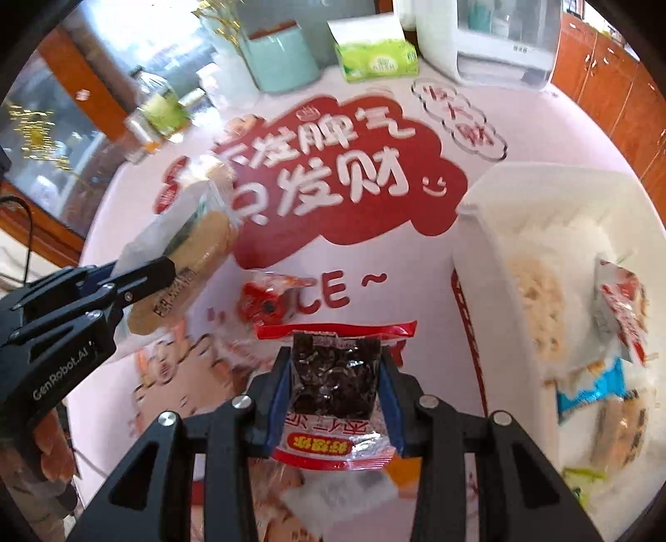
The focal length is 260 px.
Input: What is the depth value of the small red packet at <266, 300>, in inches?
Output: 7.2 in
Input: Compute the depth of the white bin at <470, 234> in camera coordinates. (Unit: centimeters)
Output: 13.6 cm
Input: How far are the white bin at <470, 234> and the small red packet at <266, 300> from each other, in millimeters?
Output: 146 mm
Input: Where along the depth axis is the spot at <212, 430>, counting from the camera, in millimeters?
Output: 57 mm
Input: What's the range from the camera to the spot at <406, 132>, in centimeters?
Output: 26.0 cm
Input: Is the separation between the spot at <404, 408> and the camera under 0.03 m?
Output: no
